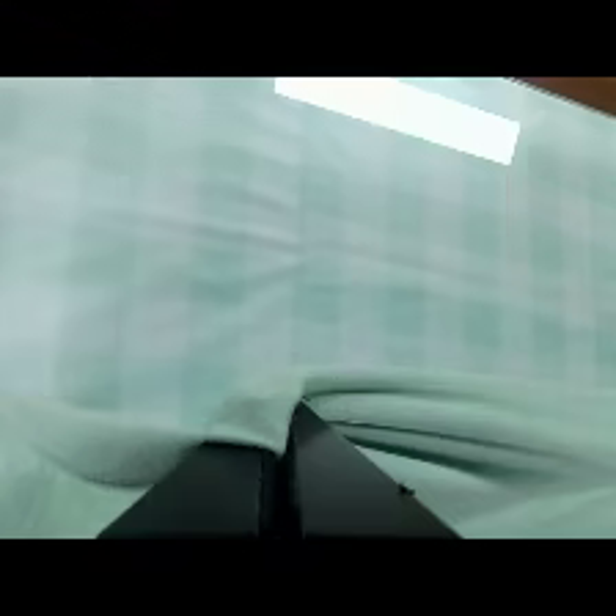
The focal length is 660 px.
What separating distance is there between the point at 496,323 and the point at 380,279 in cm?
11.5

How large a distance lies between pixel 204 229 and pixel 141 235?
0.142 ft

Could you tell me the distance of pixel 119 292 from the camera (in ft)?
1.35

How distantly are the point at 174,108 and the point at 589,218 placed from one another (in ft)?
1.27

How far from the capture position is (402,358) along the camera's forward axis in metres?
0.50

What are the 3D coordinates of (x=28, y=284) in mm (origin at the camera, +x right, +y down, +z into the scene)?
(-153, -20, 391)

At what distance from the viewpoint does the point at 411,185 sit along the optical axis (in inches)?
20.53

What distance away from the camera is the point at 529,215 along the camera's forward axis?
57.3cm

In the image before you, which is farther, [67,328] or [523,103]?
[523,103]

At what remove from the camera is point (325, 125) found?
495 mm

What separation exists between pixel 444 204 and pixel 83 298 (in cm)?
29.3

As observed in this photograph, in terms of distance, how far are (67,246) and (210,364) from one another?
0.384 ft

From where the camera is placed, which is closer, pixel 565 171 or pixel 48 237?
pixel 48 237

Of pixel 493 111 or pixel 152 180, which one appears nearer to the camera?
pixel 152 180

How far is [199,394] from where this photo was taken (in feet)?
1.41

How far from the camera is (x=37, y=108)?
0.41 meters

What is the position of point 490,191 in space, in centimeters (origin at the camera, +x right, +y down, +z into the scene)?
(17.2, -10.8, 55.9)

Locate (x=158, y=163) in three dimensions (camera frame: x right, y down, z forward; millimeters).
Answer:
(-85, -102, 435)

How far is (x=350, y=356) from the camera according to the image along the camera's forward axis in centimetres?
48.1

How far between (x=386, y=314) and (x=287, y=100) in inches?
6.92

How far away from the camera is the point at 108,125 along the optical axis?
16.75 inches
